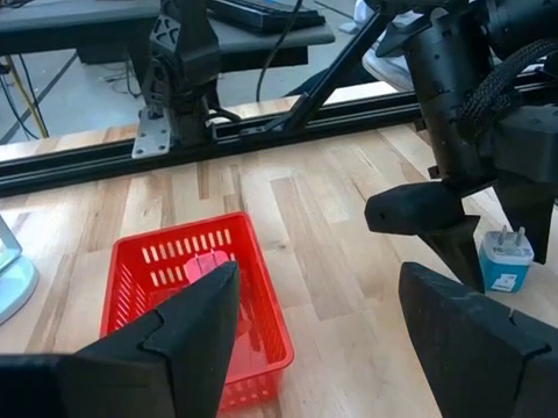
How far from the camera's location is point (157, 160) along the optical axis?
1.658ft

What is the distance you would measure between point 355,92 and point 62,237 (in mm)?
498

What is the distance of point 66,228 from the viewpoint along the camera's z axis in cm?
42.6

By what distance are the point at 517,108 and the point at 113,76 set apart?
3.90m

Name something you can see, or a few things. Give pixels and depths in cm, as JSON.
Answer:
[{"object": "bin", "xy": [150, 281], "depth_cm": 32.5}]

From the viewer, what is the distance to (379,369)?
0.844 feet

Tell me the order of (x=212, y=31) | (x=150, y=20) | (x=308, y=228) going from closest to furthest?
(x=308, y=228), (x=212, y=31), (x=150, y=20)

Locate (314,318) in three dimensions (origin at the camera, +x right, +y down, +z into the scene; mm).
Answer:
(28, 87, 297)

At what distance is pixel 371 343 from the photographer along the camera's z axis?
0.901ft

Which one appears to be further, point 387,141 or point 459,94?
point 387,141

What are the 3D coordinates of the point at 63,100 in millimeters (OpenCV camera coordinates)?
(-1785, -899, 3139)

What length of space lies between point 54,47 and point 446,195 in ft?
2.76

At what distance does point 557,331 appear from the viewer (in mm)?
64

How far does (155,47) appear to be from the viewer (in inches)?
16.83

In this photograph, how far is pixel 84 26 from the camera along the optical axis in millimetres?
745

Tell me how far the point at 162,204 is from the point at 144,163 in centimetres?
9.2

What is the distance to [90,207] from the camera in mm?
453

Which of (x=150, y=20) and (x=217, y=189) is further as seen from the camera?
(x=150, y=20)
